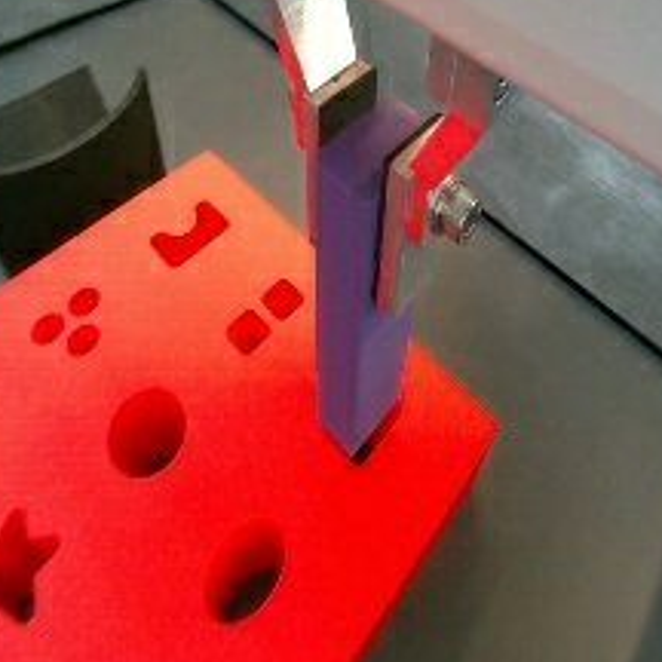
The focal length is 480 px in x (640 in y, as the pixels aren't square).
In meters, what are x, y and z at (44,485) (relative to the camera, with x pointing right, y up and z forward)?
(-0.122, -0.050, 0.204)

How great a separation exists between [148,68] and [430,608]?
429mm

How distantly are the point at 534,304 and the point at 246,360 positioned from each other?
21.1 centimetres

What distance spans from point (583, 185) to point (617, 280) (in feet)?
0.182

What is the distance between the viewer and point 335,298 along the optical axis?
150mm

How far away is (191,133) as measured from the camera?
0.413 m

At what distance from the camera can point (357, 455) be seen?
0.222 metres

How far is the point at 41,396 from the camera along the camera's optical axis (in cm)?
22.5

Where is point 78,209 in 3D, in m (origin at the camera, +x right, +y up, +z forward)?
(-0.170, 0.061, 0.325)

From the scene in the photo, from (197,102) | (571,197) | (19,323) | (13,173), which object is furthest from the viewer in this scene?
(197,102)

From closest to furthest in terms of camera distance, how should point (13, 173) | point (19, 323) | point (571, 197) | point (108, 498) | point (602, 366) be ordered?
1. point (108, 498)
2. point (19, 323)
3. point (13, 173)
4. point (602, 366)
5. point (571, 197)

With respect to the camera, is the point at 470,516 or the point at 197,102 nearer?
the point at 470,516

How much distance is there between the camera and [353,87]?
13.1 cm

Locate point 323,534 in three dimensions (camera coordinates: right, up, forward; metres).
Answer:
(-0.003, -0.064, 0.200)

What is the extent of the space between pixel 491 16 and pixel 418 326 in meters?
0.257

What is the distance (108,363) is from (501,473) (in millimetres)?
216

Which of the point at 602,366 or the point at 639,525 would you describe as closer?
the point at 639,525

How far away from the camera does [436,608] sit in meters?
0.235

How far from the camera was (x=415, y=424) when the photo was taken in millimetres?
229

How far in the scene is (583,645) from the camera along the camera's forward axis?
0.230 meters

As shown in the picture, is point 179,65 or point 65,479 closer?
point 65,479

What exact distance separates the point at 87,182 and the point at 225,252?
0.118m

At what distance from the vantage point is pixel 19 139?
0.363 m
